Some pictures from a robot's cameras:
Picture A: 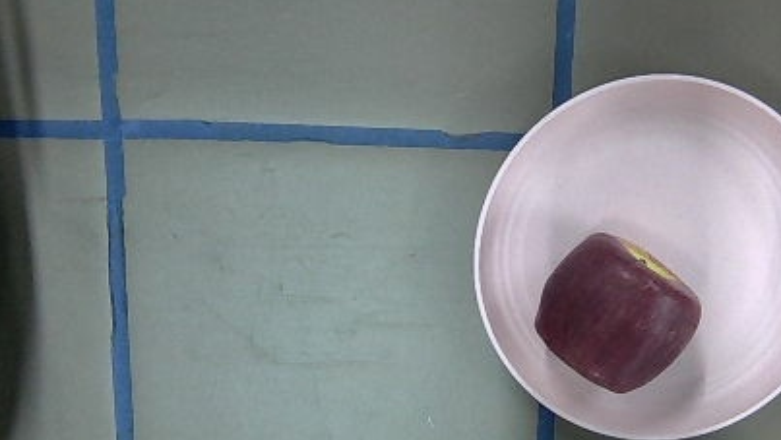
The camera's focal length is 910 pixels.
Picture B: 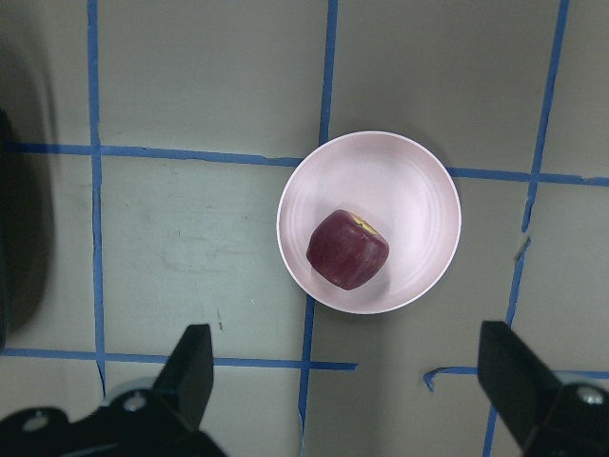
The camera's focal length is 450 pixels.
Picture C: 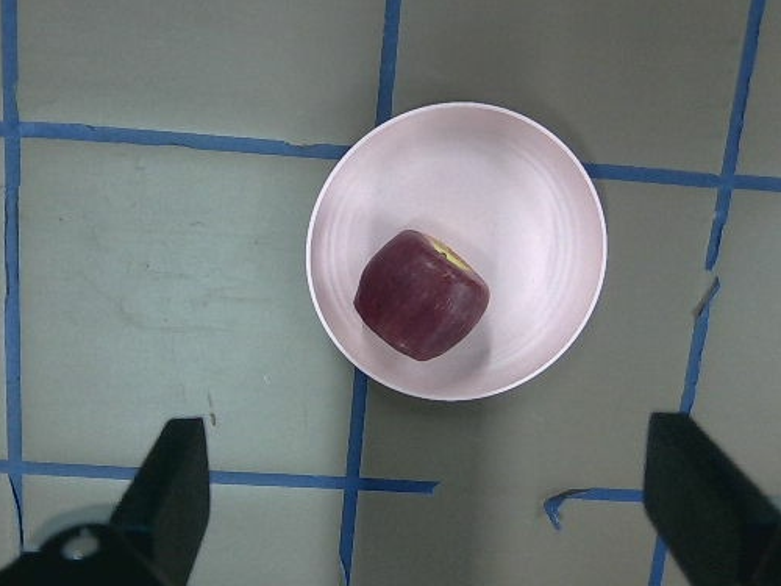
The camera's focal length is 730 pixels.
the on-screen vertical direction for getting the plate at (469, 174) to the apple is down
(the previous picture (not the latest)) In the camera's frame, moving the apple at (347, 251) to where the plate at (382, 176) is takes 0.042 metres right, 0.078 metres up and 0.064 metres forward.
